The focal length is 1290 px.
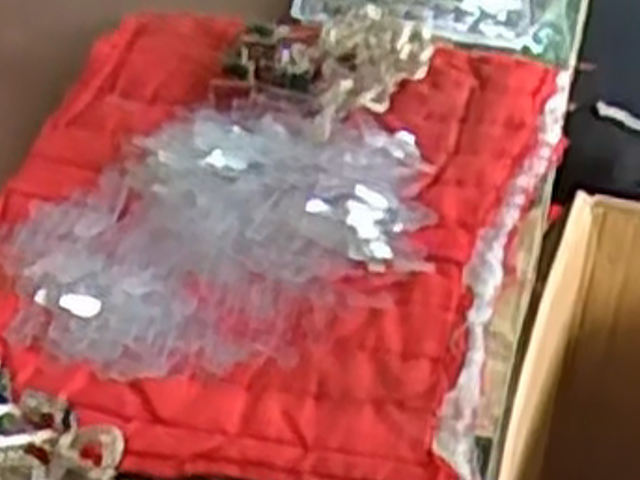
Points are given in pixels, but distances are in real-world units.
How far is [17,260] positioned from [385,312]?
0.145 m

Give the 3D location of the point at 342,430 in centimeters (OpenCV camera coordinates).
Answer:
(0.8, 6.7, 45.8)

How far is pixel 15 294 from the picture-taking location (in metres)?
0.506

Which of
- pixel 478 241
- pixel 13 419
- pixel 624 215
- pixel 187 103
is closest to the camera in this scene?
pixel 13 419

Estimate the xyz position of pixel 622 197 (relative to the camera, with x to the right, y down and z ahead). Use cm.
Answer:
(23.1, -3.3, 97.2)

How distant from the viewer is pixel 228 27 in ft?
2.215

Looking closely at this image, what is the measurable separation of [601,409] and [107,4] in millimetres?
536

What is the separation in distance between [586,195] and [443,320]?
1.516 feet

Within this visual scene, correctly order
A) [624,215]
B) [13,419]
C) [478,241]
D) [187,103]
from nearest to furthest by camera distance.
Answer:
[13,419]
[478,241]
[187,103]
[624,215]

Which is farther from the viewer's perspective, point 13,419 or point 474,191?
point 474,191

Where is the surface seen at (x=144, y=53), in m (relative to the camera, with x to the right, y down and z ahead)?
(-0.085, -0.091, 0.637)

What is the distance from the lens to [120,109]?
0.610 m

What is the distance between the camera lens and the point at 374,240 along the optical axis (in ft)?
1.782

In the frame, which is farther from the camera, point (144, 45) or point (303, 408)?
point (144, 45)

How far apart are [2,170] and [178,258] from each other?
0.343ft

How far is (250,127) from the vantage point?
60.6 cm

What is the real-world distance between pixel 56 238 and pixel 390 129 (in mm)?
167

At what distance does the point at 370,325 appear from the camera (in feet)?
1.662

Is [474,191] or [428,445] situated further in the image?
[474,191]

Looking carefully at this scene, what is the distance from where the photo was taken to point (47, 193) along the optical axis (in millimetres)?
558

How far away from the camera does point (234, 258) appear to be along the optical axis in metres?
0.523

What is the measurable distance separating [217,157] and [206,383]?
123 millimetres

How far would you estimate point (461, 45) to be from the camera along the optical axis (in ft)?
2.227
